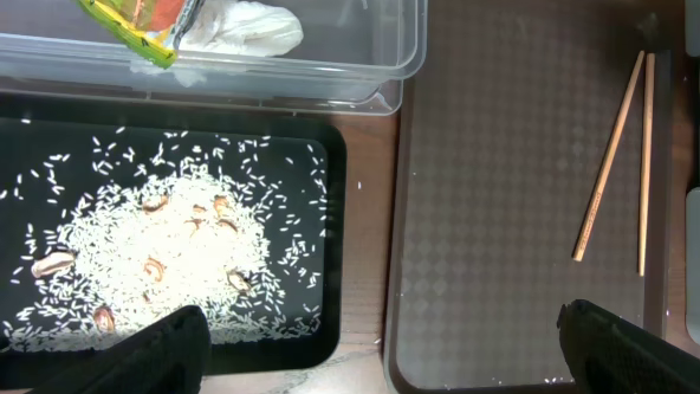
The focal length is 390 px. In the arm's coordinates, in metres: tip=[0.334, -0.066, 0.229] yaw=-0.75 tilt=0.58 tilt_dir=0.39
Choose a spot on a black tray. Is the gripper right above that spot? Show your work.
Black tray: at (66, 120)
Spot straight below the gripper: (305, 244)
Offset right in the picture ≈ -0.177 m
Offset up in the picture ≈ 0.095 m
Picture right, in the arm's axes = (cos(yaw), sin(yaw)) = (cos(-0.75), sin(-0.75)) = (0.732, -0.682)
Picture up, in the arm's axes = (-sin(yaw), cos(yaw)) = (0.682, 0.732)
Move = offset right · picture right + offset up · picture up = -0.177 · (0.732, -0.682) + 0.095 · (0.682, 0.732) = (-0.065, 0.190) m
Goal = tip + move = (0.334, -0.066) + (-0.065, 0.190) = (0.269, 0.124) m
Distance to move = √((-0.065)² + 0.190²) = 0.201 m
Lined up (within 0.02 m)? 0.201 ≥ 0.02, so no
